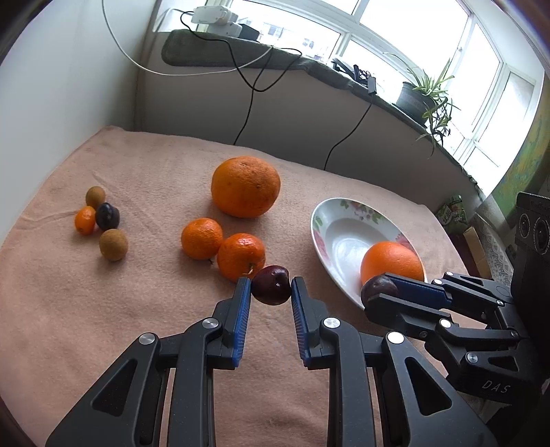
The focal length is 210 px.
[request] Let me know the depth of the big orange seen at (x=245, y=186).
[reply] 19.8 centimeters
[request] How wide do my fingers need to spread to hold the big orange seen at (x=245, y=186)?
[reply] 7.1 centimeters
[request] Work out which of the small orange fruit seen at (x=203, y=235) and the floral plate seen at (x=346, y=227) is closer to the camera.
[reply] The small orange fruit
